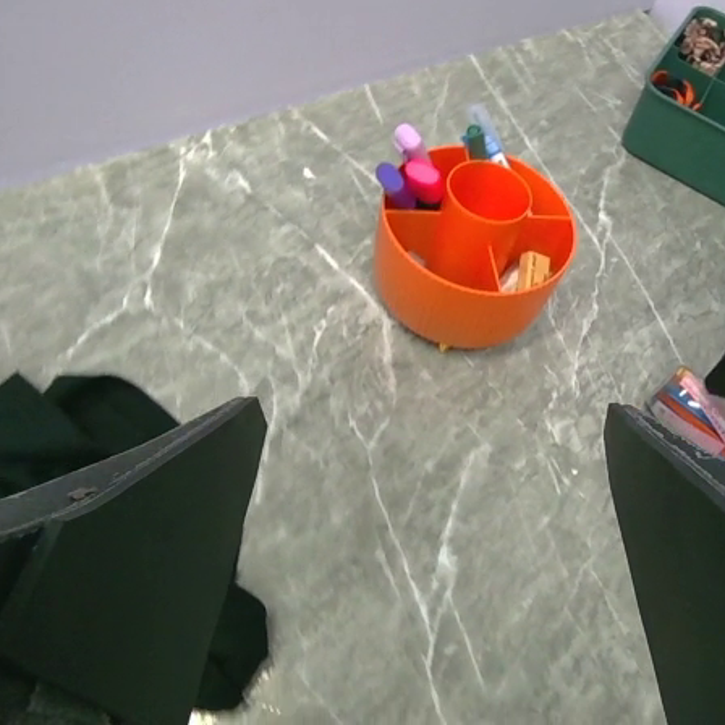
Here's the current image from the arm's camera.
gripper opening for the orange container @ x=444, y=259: 12 centimeters
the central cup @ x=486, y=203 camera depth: 49 centimeters
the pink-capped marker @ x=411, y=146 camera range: 44 centimeters
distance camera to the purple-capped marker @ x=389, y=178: 43 centimeters
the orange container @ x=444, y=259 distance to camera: 48 centimeters
